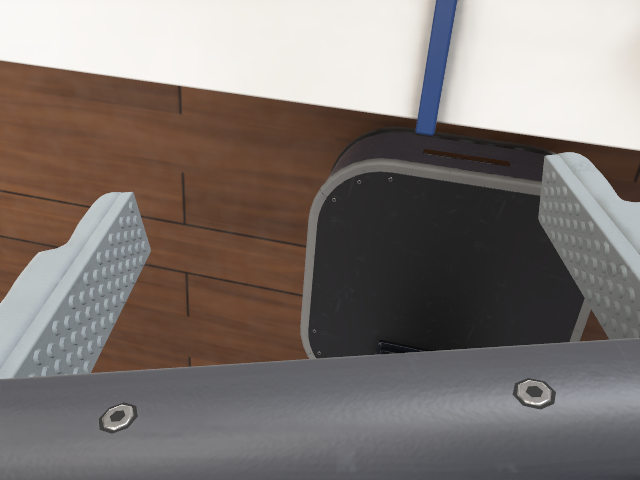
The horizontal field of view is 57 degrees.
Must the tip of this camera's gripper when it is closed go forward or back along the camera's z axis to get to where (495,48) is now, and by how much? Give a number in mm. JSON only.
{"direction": "forward", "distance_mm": 186}

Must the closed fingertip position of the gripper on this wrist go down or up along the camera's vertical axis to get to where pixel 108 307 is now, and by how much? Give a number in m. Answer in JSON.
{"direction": "down", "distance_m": 0.026}

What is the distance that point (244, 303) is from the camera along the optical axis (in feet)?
4.66

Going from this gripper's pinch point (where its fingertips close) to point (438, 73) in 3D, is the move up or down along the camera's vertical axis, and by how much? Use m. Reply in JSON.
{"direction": "up", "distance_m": 0.090}

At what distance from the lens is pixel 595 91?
34.8 centimetres

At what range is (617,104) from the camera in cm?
34.8

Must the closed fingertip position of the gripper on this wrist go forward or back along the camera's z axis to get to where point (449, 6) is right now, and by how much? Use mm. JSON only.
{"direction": "forward", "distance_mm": 171}

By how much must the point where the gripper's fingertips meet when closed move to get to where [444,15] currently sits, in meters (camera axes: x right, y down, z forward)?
(0.067, -0.119, 0.173)

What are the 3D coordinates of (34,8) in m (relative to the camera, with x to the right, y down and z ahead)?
(-0.197, -0.159, 0.405)

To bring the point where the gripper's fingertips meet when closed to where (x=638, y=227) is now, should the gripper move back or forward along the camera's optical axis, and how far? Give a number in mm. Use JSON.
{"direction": "back", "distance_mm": 45}

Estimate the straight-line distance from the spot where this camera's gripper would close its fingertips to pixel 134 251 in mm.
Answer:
56

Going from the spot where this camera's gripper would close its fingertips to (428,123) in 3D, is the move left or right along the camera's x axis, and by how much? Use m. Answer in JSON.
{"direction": "right", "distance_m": 0.063}

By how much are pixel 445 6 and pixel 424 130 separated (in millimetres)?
73

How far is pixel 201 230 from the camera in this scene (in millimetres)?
1353

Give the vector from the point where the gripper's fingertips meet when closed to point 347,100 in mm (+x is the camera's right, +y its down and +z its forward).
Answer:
(13, -81, 221)

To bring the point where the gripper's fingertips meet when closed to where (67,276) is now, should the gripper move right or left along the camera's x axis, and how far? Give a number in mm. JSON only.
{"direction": "left", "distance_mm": 59}

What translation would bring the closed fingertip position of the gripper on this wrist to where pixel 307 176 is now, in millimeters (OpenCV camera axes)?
(-31, -123, 1067)

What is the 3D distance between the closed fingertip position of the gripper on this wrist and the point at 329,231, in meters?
0.83
